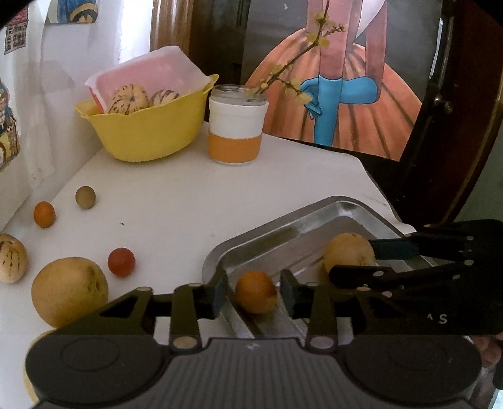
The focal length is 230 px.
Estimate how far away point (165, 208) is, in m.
0.24
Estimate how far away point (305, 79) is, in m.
0.56
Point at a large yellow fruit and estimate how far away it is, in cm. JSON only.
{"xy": [69, 290], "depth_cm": 10.4}
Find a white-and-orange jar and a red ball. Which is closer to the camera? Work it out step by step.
White-and-orange jar: at (236, 125), depth ≈ 29.0 cm
Red ball: at (121, 261), depth ≈ 16.5 cm
Comparison: 16.5 < 29.0
Closer: red ball
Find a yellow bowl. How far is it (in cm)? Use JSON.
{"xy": [147, 132], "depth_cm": 25.5}
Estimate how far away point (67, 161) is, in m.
0.25
